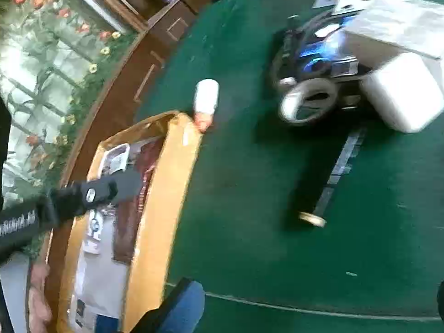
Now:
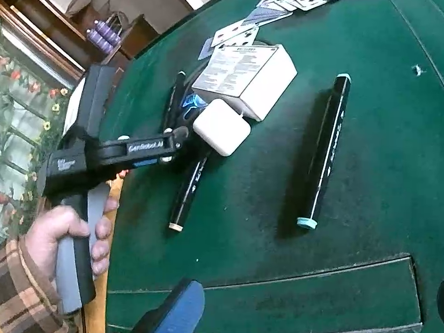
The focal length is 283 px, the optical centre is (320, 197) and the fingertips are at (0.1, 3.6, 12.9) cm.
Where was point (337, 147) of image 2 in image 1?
out of view
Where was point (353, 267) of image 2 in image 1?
out of view
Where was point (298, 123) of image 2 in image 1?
out of view
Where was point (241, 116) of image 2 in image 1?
[437, 85]
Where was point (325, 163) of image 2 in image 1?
out of view
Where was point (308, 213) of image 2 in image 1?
out of view
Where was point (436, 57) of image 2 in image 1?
out of view
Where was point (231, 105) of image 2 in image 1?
[426, 66]
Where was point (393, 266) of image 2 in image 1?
out of view
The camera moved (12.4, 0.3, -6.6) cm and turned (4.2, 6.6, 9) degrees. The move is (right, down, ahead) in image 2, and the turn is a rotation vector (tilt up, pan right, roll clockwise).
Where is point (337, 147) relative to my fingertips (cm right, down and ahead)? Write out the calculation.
In image 1: out of view, so can't triangulate
Depth: about 23.4 cm
Right of the camera = (x - centre x) * depth / focal length = (337 - 320) * 23.4 / 283 = 1.4 cm
Down from the camera = (y - centre y) * depth / focal length = (147 - 197) * 23.4 / 283 = -4.1 cm
Offset = (right, down, depth) - fingertips = (1.4, -4.1, 23.4) - (0.1, 3.6, 12.9) = (1.3, -7.7, 10.5) cm
If I closed now, would that point be between the fingertips? no
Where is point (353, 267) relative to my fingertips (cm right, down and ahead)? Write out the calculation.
In image 1: out of view, so can't triangulate
Depth: about 19.2 cm
Right of the camera = (x - centre x) * depth / focal length = (353 - 320) * 19.2 / 283 = 2.2 cm
Down from the camera = (y - centre y) * depth / focal length = (267 - 197) * 19.2 / 283 = 4.7 cm
Offset = (right, down, depth) - fingertips = (2.2, 4.7, 19.2) - (0.1, 3.6, 12.9) = (2.1, 1.1, 6.3) cm
If I closed now, would that point be between the fingertips? no
